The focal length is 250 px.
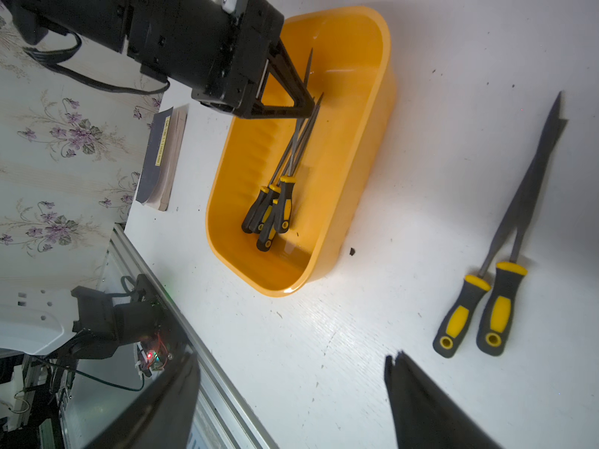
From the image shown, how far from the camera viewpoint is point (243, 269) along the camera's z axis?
0.835 ft

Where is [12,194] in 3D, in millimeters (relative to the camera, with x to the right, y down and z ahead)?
(-558, -54, 456)

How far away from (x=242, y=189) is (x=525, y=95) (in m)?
0.274

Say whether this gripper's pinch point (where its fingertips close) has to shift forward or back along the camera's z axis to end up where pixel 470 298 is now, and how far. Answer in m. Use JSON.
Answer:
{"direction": "forward", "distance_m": 0.095}

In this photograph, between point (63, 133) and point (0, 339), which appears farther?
point (63, 133)

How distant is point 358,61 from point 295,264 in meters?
0.211

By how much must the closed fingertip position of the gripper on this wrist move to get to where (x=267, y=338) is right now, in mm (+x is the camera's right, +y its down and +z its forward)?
(-34, 77, 205)

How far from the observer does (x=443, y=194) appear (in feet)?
0.708

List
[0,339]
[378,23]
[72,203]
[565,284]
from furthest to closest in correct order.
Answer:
[72,203], [0,339], [378,23], [565,284]

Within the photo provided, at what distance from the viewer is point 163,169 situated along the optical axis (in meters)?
0.462

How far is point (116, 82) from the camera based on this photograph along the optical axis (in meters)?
0.513

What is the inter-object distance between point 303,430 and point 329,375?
0.217 ft

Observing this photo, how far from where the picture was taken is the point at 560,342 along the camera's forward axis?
0.559 ft

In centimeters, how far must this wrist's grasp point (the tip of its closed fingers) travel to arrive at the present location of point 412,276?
16.2

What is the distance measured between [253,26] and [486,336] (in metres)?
0.253

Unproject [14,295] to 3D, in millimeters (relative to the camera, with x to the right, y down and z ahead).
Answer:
(-335, 78, 277)

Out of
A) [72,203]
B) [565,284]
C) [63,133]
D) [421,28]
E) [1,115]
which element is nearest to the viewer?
[565,284]

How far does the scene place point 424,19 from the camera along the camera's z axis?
23.9 cm

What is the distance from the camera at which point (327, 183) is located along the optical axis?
27.5cm

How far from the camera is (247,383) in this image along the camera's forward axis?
31.1 cm

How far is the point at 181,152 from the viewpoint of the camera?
46.0 centimetres

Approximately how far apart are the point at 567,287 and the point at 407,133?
0.151 meters

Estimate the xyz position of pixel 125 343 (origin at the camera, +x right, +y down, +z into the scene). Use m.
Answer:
(-0.273, 0.174, 0.380)

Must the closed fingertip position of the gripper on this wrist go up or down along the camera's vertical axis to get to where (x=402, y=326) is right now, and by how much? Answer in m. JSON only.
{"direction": "down", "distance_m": 0.032}

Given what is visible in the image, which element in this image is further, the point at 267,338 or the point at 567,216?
the point at 267,338

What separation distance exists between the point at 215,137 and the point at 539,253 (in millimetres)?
405
